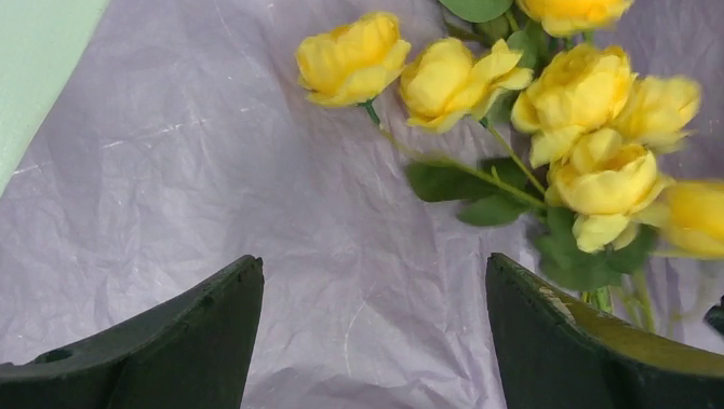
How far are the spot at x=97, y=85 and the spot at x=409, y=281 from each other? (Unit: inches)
7.3 in
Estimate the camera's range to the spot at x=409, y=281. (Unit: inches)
10.6 in
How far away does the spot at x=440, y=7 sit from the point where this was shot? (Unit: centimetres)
26.5 cm
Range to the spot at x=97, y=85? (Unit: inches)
8.6 in
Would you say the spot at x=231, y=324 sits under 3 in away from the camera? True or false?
false
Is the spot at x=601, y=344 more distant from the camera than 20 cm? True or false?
false
